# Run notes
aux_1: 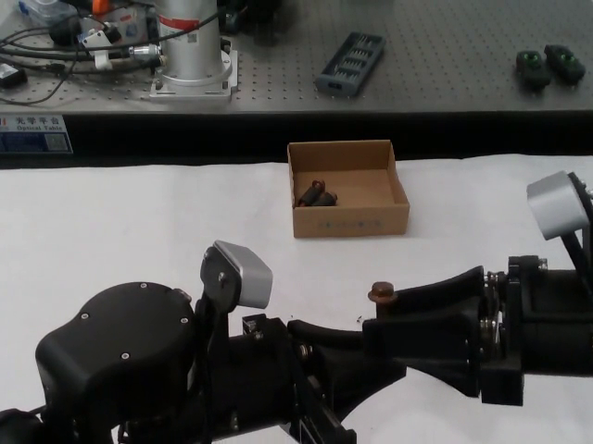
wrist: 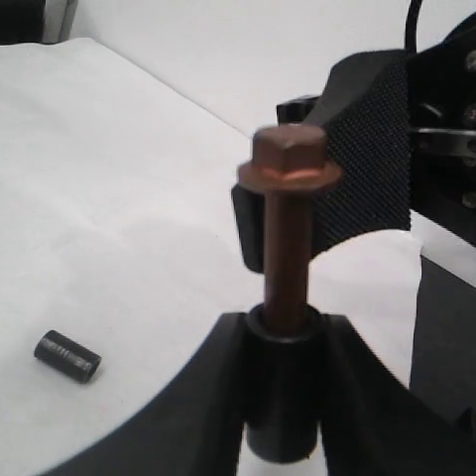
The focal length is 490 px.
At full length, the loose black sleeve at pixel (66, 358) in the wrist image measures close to 1.4 inches.
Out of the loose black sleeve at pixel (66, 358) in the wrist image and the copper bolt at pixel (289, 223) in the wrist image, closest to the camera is the copper bolt.
